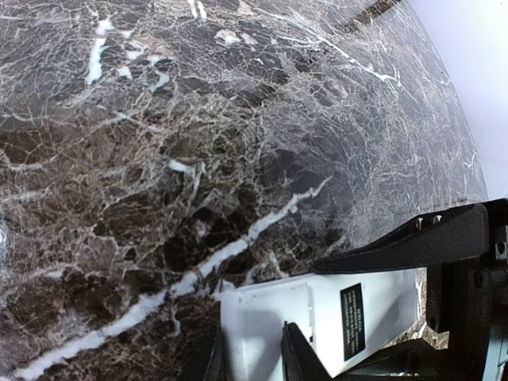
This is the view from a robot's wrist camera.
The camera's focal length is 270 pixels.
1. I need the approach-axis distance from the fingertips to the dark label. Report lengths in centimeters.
Around 1.5 centimeters.
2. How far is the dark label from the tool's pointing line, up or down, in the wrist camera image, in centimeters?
Down 2.1 centimeters.
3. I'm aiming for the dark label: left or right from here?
Right.
